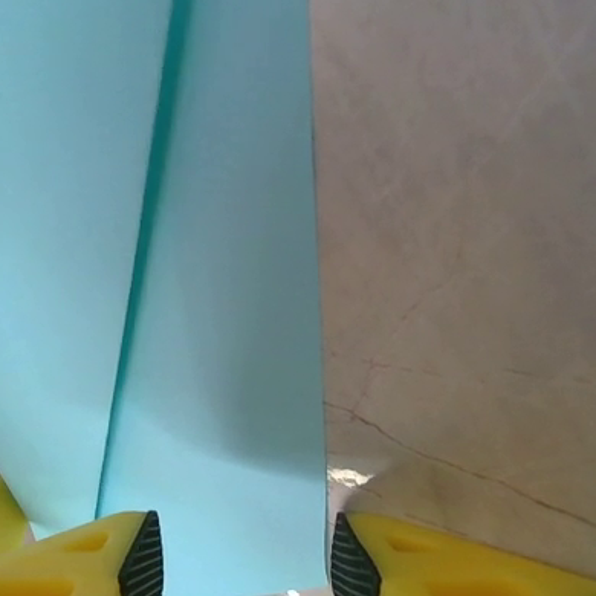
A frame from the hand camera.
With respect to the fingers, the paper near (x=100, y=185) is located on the left.
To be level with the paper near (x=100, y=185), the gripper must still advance 0.02 meters.
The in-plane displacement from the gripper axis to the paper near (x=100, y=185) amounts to 0.02 meters to the left and 0.05 meters up.
